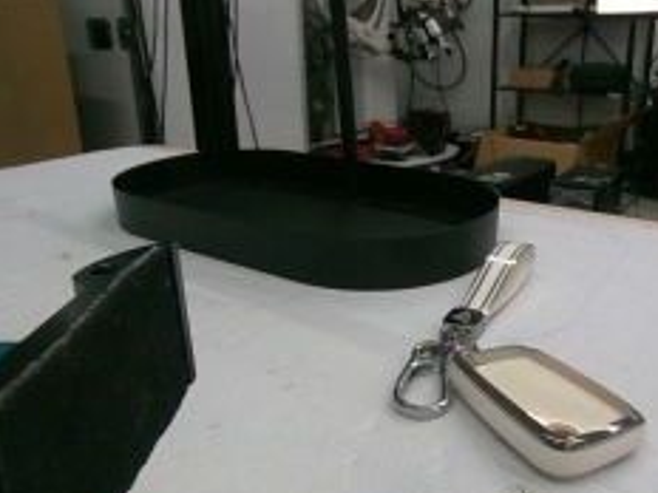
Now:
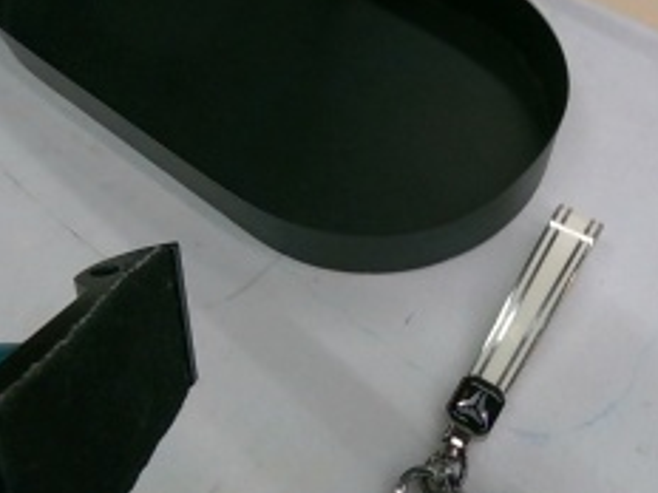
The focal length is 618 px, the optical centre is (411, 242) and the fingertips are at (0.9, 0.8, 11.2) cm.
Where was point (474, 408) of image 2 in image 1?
[464, 317]
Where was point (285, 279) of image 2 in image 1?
[320, 294]
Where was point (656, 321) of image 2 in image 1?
[583, 299]
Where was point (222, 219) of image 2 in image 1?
[274, 276]
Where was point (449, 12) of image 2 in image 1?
[419, 207]
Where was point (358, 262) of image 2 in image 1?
[371, 282]
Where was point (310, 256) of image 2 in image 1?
[337, 282]
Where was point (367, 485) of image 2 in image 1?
[389, 362]
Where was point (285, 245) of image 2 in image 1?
[318, 278]
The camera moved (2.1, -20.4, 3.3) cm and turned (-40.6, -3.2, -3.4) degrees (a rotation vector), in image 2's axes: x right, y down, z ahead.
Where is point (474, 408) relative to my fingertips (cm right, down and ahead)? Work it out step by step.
Same point in image 1: (464, 317)
Lens distortion: small
With the camera's turn undone = (464, 317) rotated by (40.6, 3.2, 3.4) degrees = (524, -166)
Shift in y = -166 - 408 = -574 px
Pixels from centre = -166 - 242 = -408 px
Depth = (focal length × move down - pixels from centre × move ahead) / shift = (618 × (-20.4) - (-408) × 3.3) / (-574) = (-12607.2 - (-1346.4)) / (-574) = -11260.8 / (-574) = 19.6 cm
Right of the camera = (x - centre x) × depth / focal length = (474 - 411) × 19.6 / 618 = 2.0 cm
Down from the camera = (y - centre y) × depth / focal length = (408 - 242) × 19.6 / 618 = 5.3 cm
From the fingertips = (right, down, depth) - fingertips = (2.0, 5.3, 19.6) - (0.9, 0.8, 11.2) = (1.1, 4.5, 8.4) cm
Between the fingers? no
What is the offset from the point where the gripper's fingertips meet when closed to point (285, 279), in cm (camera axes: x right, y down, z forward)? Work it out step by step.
Same point in image 1: (320, 294)
Lens distortion: small
With the camera's turn undone = (320, 294) rotated by (40.6, 3.2, 3.4) degrees = (352, -208)
Shift in y = -208 - 279 = -487 px
Pixels from centre = -208 - 242 = -450 px
Depth = (focal length × move down - pixels from centre × move ahead) / shift = (618 × (-20.4) - (-450) × 3.3) / (-487) = (-12607.2 - (-1485)) / (-487) = -11122.2 / (-487) = 22.8 cm
Right of the camera = (x - centre x) × depth / focal length = (285 - 411) × 22.8 / 618 = -4.6 cm
Down from the camera = (y - centre y) × depth / focal length = (279 - 242) × 22.8 / 618 = 1.4 cm
From the fingertips = (right, down, depth) - fingertips = (-4.6, 1.4, 22.8) - (0.9, 0.8, 11.2) = (-5.5, 0.6, 11.6) cm
Between the fingers? no
